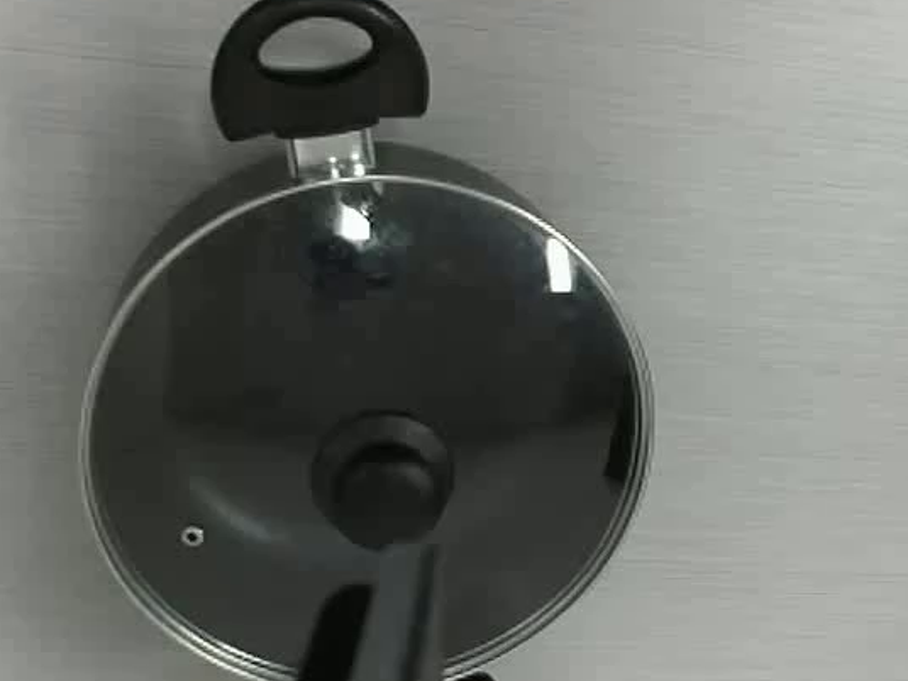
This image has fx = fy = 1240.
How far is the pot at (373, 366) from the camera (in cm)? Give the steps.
True size ~ 25.4 cm
Edges: (266, 679), (471, 167)
Apparent size = sqrt((471 - 266)**2 + (679 - 167)**2) = 552 px
Distance = focal length * true size / apparent size = 1240 * 25.4 / 552 = 57.1 cm
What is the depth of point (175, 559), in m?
0.552
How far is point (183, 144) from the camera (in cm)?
58.0
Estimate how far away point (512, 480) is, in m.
0.564
